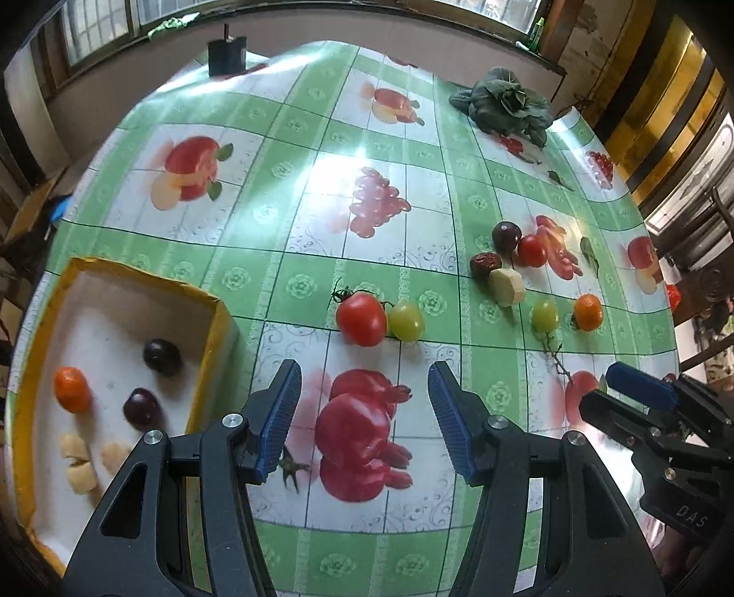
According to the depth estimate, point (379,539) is 0.132 m from the camera.
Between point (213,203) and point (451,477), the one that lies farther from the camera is point (213,203).
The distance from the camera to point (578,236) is 0.283 m.
